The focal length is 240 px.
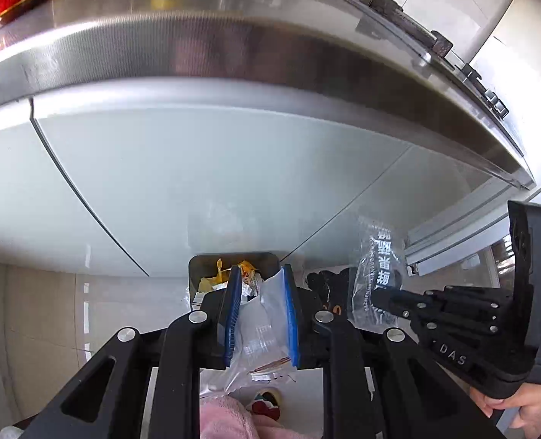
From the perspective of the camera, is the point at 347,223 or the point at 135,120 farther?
the point at 347,223

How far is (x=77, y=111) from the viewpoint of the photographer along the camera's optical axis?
0.12 m

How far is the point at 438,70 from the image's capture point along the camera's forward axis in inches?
7.76

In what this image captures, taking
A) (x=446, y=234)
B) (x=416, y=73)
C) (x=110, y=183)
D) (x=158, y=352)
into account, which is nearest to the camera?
(x=158, y=352)

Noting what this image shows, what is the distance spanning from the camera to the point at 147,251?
17.14 inches

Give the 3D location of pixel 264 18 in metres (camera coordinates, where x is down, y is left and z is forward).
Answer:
(-0.097, 0.002, 0.083)

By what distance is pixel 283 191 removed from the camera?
0.29 metres

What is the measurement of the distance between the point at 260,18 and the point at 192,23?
0.03m

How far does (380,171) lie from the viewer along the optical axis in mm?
270

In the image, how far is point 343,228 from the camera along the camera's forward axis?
0.47m

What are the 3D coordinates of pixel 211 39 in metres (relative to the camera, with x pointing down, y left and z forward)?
(-0.085, 0.027, 0.085)

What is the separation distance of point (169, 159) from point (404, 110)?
8.05 inches

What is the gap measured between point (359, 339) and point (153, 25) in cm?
15.2

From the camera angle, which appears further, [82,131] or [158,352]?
[82,131]

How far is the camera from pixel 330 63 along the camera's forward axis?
0.349 feet

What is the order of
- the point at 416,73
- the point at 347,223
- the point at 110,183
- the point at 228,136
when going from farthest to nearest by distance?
the point at 347,223, the point at 110,183, the point at 228,136, the point at 416,73

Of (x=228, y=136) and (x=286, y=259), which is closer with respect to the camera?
(x=228, y=136)

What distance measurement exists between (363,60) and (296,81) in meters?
0.04

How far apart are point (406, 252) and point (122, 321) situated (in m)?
1.31

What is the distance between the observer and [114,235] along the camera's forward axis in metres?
0.34

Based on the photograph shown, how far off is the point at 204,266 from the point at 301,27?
47.6 centimetres

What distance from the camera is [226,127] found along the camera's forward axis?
174mm

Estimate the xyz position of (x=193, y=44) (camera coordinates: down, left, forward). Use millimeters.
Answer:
(-84, 36, 85)
